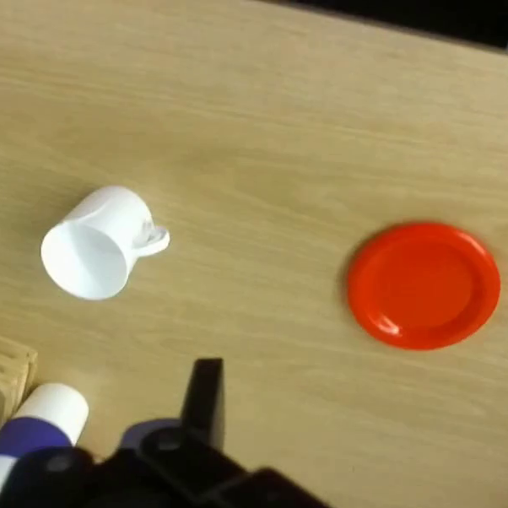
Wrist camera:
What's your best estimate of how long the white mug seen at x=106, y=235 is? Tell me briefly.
It comes to about 100 mm.
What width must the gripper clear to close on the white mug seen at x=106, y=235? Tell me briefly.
Just about 68 mm.
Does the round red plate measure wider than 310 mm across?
No.
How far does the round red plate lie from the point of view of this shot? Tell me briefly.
The round red plate sits about 563 mm away.
